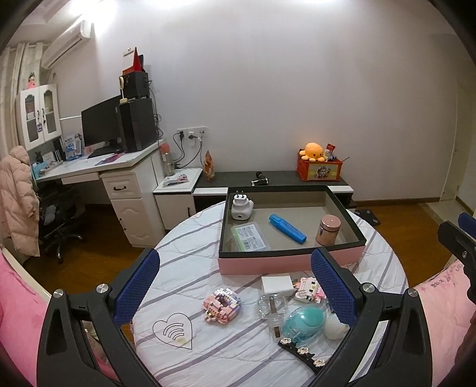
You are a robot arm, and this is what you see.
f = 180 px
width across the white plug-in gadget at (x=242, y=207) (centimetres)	4.9
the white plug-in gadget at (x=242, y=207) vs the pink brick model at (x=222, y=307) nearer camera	pink brick model
